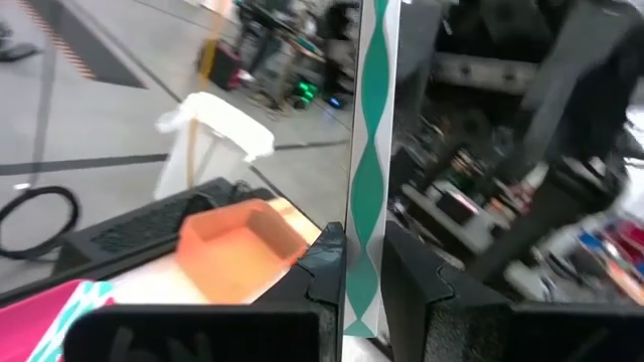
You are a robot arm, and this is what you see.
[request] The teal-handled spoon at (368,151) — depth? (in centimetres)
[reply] roughly 8.6 cm
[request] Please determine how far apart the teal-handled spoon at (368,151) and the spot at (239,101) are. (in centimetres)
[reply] roughly 392.0 cm
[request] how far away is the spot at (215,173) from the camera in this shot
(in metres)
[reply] roughly 1.632 m
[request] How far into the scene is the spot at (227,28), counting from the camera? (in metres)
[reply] roughly 4.350 m
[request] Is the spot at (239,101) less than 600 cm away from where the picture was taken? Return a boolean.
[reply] true
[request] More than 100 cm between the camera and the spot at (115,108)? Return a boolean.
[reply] true
